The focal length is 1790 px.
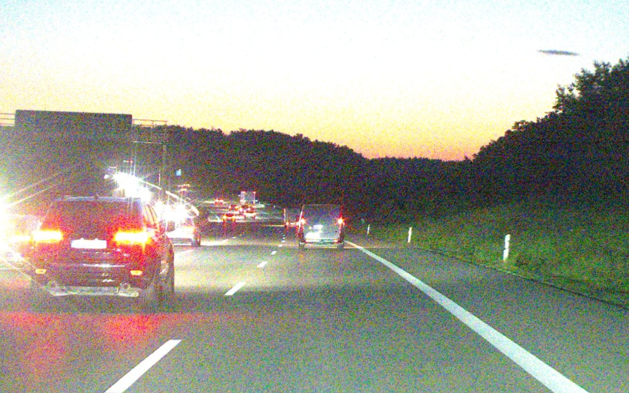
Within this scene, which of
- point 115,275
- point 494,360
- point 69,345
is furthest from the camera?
point 115,275

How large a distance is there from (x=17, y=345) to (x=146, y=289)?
485cm

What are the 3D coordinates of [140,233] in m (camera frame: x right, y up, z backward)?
(-2.39, -0.50, -24.65)

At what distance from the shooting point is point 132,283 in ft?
80.4

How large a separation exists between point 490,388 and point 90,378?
3608 millimetres

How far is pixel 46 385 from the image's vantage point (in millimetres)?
15607

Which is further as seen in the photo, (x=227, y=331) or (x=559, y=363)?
(x=227, y=331)

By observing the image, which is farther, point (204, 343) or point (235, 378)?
point (204, 343)

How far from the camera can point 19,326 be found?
2345cm

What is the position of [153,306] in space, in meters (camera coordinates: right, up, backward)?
(-2.26, -1.54, -25.11)

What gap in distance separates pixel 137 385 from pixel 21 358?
284 cm

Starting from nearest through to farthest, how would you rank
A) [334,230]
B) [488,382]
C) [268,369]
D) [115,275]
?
[488,382], [268,369], [115,275], [334,230]

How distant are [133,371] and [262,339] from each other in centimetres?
465

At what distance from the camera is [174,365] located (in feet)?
58.0

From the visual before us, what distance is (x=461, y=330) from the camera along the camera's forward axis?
23.2 m

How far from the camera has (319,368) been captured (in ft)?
57.0

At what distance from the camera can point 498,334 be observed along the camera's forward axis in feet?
73.6

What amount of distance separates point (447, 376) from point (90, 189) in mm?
9202

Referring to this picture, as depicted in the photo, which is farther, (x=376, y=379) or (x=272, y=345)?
(x=272, y=345)

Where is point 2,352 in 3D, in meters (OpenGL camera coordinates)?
(-3.33, -1.65, -19.14)

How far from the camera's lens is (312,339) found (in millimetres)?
21453

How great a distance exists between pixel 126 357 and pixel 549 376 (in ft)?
14.5

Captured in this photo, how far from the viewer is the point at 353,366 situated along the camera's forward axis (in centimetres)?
1786
